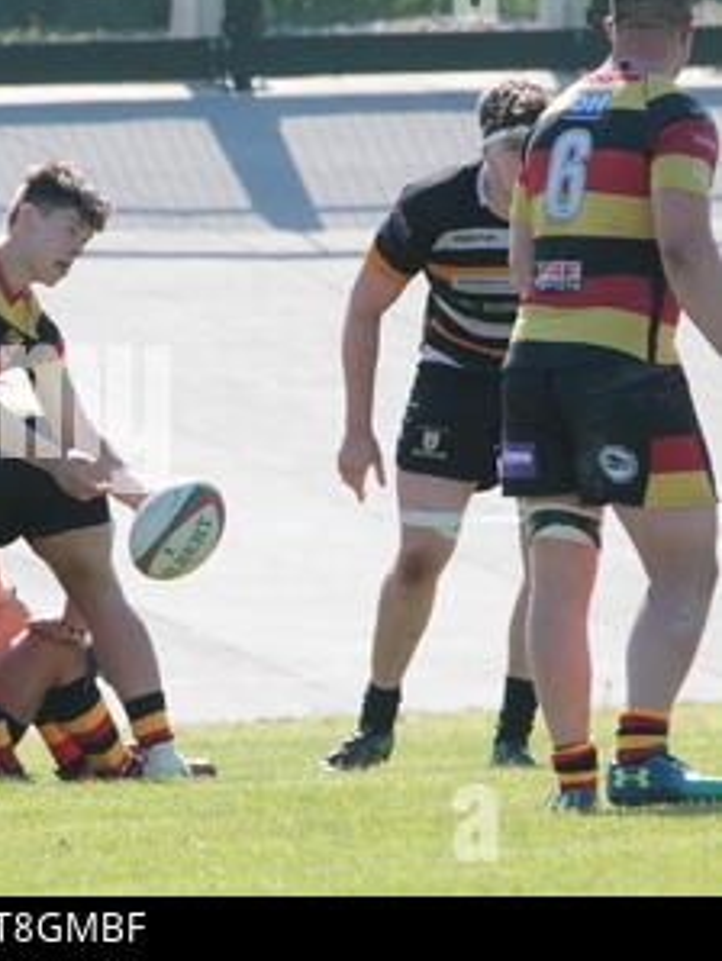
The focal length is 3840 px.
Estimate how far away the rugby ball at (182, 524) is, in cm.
1073.4
